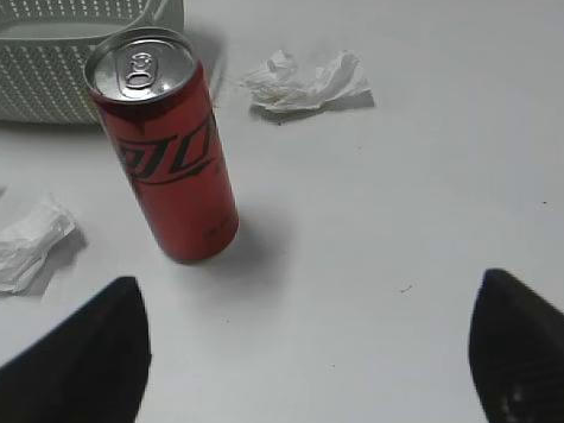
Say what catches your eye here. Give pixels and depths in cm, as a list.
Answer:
- can (173, 162): 31.1 cm

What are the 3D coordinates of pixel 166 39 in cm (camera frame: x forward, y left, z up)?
(30.1, 5.9, 8.8)

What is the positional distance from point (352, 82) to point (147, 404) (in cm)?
27.5

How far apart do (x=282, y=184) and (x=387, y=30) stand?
7.74 inches

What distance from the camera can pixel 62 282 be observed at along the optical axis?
0.39 metres

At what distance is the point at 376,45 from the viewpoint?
0.51 m

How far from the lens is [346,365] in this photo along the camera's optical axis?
34.0 cm

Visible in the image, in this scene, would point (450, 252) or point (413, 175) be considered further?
point (413, 175)

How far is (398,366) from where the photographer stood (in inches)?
13.25

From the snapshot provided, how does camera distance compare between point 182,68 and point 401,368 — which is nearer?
point 182,68

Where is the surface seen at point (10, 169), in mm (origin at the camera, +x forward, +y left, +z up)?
(456, 204, 32)

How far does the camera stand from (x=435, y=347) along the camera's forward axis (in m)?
0.34

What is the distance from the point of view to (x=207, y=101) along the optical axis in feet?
1.00

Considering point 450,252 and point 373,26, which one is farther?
point 373,26

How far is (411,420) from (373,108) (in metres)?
0.24

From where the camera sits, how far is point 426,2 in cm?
53.7

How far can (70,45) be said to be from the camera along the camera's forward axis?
39.7 centimetres

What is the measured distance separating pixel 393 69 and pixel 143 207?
0.25 metres
